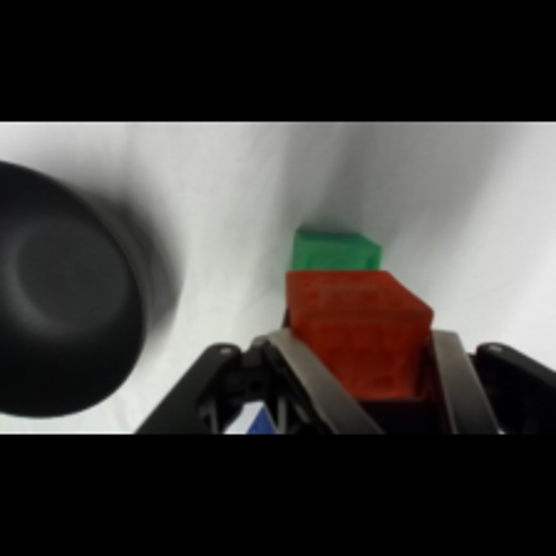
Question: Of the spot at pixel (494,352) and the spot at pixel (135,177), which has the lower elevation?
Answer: The spot at pixel (135,177)

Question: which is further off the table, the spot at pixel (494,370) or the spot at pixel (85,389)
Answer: The spot at pixel (494,370)

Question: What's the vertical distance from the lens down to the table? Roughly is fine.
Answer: 0.24 m

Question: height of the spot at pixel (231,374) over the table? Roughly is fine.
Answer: 0.15 m

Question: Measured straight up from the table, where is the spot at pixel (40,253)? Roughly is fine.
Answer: 0.00 m

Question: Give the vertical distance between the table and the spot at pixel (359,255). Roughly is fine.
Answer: 0.05 m

